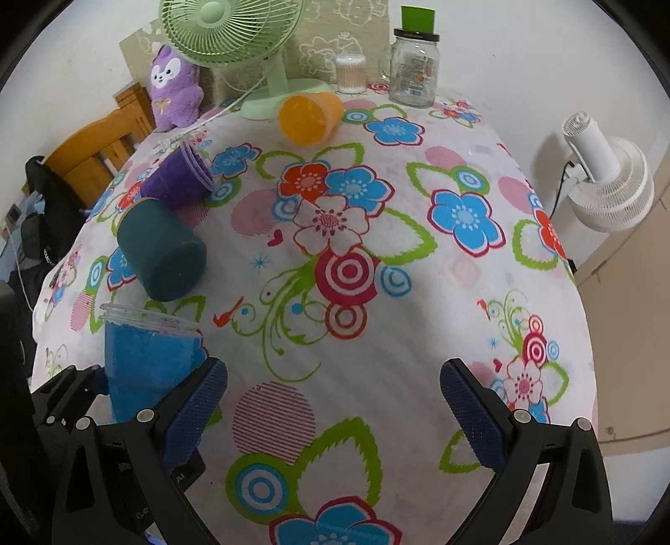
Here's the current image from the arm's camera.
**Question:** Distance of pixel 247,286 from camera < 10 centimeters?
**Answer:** nope

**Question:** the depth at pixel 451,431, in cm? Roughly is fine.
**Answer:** 14 centimeters

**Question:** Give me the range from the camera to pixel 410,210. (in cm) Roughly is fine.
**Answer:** 23 centimeters

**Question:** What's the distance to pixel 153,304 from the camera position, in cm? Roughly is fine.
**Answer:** 20 centimeters

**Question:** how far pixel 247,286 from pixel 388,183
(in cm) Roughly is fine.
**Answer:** 17 centimeters

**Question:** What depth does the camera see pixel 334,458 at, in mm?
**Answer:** 138 millimeters

